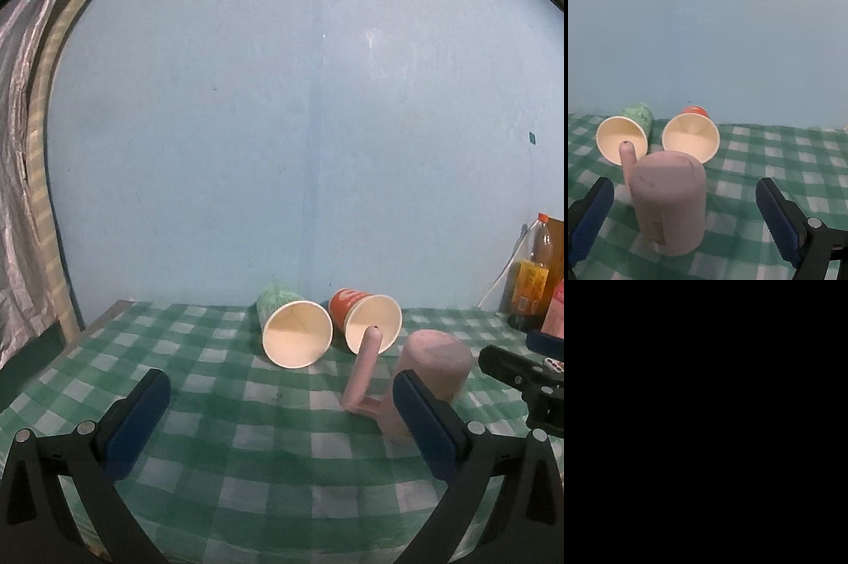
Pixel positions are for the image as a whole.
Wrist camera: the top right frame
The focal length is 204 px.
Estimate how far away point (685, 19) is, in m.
0.36
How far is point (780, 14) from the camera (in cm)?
31.4
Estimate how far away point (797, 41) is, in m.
0.33
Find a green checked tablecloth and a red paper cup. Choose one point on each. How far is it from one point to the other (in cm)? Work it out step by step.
Green checked tablecloth: at (792, 177), depth ~ 28.4 cm
Red paper cup: at (691, 137), depth ~ 36.1 cm
Difference across the image ~ 17.0 cm
Depth difference = 36.1 - 28.4 = 7.7 cm
Straight-line distance = sqrt(difference across the image**2 + depth difference**2) = sqrt(17.0**2 + 7.7**2) = 18.7 cm
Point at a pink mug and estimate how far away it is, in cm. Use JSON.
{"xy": [670, 203], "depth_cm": 14.5}
